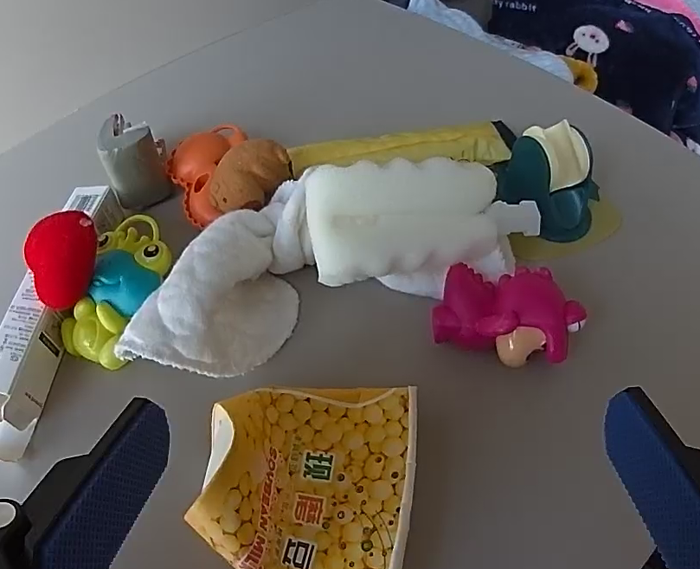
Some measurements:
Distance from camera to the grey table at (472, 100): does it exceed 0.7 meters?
no
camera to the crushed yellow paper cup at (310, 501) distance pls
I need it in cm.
19 centimeters
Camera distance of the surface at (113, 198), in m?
0.29 meters
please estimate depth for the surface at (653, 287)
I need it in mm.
253 millimeters
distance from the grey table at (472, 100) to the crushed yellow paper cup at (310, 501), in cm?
29 centimeters
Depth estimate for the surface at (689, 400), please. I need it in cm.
21 centimeters
